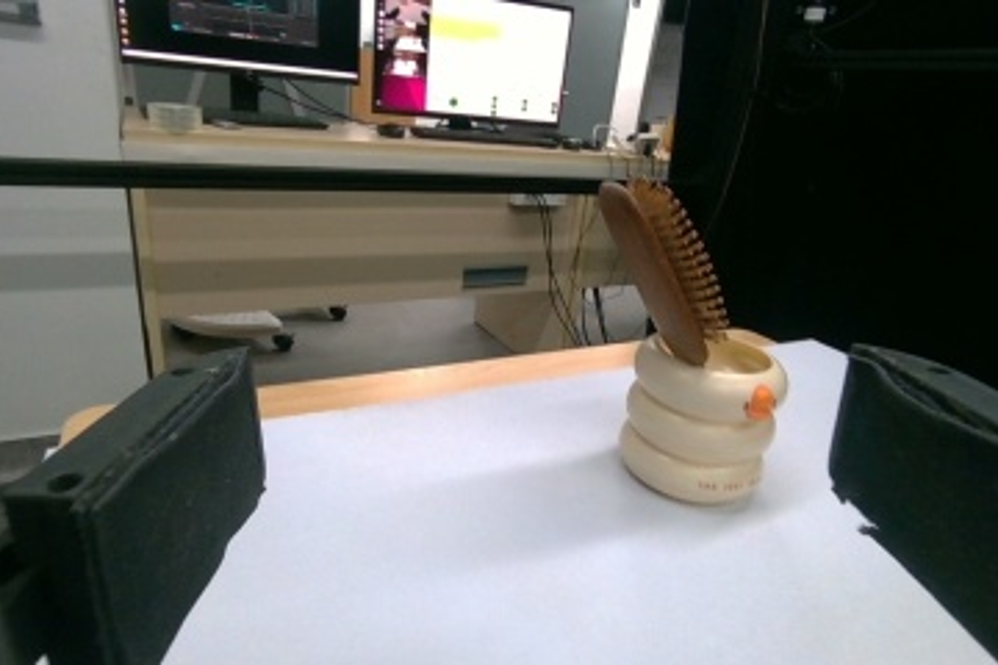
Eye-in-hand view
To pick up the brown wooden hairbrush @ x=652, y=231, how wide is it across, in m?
Approx. 0.044 m.

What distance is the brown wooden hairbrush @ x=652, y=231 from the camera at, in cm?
Approx. 35.1 cm.

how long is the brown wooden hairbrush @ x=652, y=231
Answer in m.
Approx. 0.113 m.

